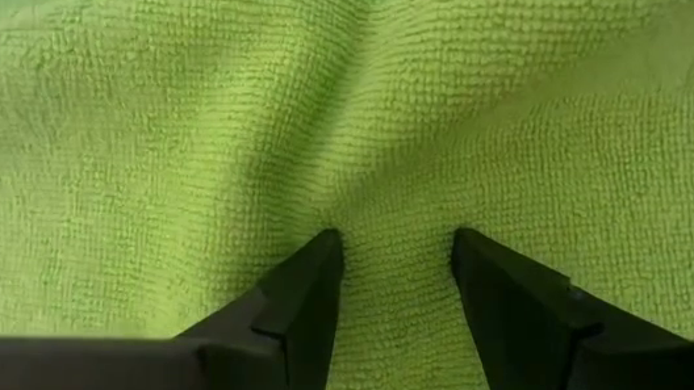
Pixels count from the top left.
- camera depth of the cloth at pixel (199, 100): 12 cm
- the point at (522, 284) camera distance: 7 cm
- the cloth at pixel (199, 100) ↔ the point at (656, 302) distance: 13 cm
